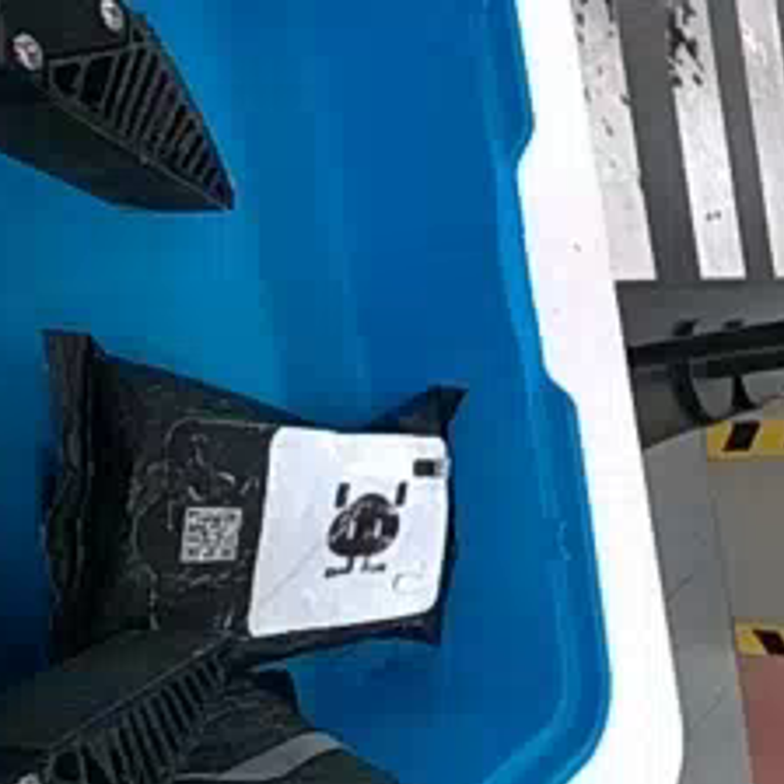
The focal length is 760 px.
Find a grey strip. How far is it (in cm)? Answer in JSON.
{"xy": [299, 750], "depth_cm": 18.7}
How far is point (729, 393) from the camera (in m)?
2.382
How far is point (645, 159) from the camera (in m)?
2.149
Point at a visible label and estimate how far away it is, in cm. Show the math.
Position in the image: (351, 561)
Edge pixels: (345, 625), (355, 437)
Size in pixels = sqrt((355 - 345)^2 + (625 - 437)^2) = 188 px
Real size: about 5.3 cm
Distance = focal length * real size / size in pixels = 760 * 5.3 / 188 = 21.4 cm
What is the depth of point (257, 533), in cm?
18.9
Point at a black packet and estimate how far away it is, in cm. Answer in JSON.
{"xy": [169, 495], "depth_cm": 17.5}
